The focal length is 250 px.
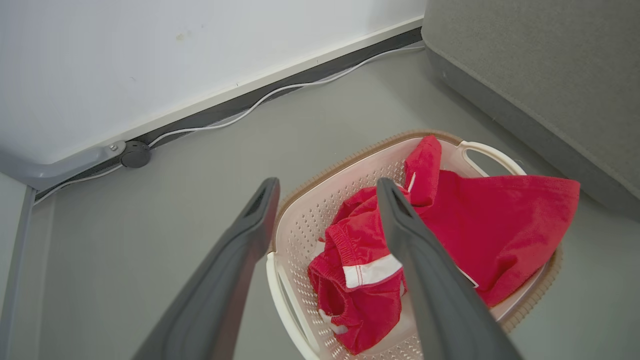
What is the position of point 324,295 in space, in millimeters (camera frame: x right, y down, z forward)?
(8, 153, 304)

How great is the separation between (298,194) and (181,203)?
0.28 m

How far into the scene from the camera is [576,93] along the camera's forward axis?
0.29 metres

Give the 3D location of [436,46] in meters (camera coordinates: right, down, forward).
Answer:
(0.228, -0.246, 0.462)

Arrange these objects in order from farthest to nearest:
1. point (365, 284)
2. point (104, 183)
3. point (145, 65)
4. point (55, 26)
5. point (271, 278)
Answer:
1. point (104, 183)
2. point (145, 65)
3. point (55, 26)
4. point (365, 284)
5. point (271, 278)

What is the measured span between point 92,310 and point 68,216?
0.21m

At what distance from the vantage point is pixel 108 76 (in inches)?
15.80

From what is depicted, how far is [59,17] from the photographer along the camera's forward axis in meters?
0.32

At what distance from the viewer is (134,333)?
13.13 inches

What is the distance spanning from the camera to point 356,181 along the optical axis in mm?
332

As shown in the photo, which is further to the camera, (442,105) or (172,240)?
(442,105)

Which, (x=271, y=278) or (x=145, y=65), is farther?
(x=145, y=65)

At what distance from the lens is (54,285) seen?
1.243ft

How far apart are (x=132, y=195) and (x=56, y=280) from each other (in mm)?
179

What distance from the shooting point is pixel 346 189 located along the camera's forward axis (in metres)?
0.33

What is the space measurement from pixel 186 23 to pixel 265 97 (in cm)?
20.4

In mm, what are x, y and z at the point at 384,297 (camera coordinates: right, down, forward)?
(77, 143, 279)

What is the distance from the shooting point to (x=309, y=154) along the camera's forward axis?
0.48 m

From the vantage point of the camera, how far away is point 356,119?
1.700ft

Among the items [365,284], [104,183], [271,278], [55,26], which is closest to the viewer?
[271,278]

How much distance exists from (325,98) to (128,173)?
449 mm

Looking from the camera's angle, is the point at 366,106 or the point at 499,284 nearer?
the point at 499,284

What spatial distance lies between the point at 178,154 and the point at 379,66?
513 mm
